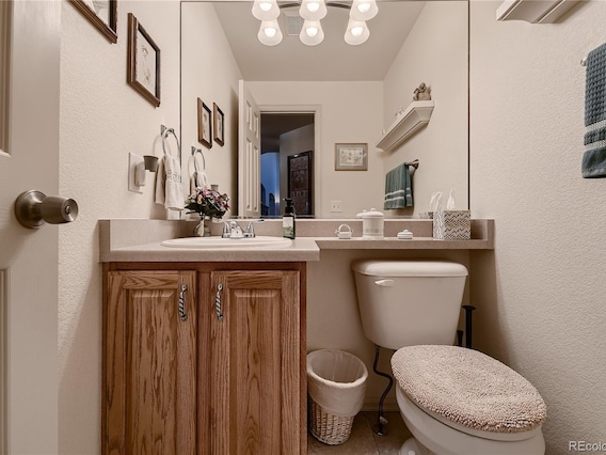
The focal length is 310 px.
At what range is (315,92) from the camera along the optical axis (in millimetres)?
1678

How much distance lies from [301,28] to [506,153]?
1.20m

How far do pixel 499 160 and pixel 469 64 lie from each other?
59 cm

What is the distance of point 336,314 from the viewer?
159 cm

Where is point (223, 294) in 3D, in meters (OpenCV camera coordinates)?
(-0.25, 0.21, 0.94)

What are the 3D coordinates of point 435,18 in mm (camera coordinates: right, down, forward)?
(697, -1100, 1624)

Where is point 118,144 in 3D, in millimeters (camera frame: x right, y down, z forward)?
(-627, -282, 1024)

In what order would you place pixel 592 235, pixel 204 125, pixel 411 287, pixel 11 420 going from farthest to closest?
pixel 204 125 → pixel 411 287 → pixel 592 235 → pixel 11 420

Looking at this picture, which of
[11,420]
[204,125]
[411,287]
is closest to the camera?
[11,420]

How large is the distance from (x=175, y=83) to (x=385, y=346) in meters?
1.62

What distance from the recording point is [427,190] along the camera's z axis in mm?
1659

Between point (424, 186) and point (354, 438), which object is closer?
point (354, 438)

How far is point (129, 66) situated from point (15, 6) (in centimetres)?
74

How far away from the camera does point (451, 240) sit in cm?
139

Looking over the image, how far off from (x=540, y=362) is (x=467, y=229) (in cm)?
57

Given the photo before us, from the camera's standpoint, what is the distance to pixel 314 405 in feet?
4.39

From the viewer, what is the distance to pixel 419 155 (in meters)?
1.66

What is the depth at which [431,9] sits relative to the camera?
162 centimetres

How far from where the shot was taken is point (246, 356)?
94cm

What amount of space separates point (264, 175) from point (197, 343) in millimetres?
990

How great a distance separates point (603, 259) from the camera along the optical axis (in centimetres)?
89

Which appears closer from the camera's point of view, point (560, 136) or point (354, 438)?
point (560, 136)
